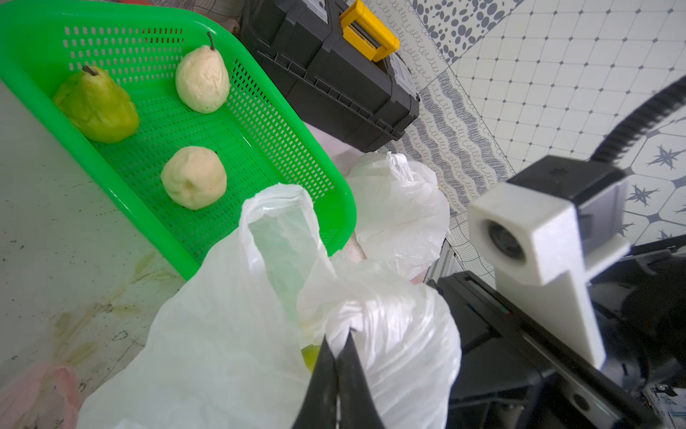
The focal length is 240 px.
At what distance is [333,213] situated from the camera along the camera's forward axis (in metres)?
0.411

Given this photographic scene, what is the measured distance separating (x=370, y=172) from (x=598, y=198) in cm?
43.4

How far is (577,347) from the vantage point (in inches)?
4.19

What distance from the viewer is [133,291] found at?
0.847 feet

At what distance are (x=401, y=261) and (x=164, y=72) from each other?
492 millimetres

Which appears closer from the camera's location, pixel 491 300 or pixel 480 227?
pixel 480 227

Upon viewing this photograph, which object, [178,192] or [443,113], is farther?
[443,113]

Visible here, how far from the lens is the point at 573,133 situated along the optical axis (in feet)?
1.789

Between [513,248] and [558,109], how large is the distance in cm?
65.8

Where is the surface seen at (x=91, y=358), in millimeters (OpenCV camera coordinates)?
(-228, 129, 222)

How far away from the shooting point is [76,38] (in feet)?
0.821

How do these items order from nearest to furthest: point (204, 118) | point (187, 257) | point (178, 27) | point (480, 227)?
point (480, 227) → point (187, 257) → point (178, 27) → point (204, 118)

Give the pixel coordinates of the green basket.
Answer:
(112,10)

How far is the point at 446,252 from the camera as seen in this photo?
0.773 m

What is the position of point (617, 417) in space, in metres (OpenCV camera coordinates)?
(0.107, 0.075, 0.092)

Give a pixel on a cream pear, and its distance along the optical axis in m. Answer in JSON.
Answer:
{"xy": [202, 79], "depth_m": 0.338}

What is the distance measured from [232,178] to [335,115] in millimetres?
271

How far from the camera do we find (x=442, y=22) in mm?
595

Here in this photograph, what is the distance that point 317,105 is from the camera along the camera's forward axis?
514 millimetres

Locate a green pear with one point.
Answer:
(311, 355)
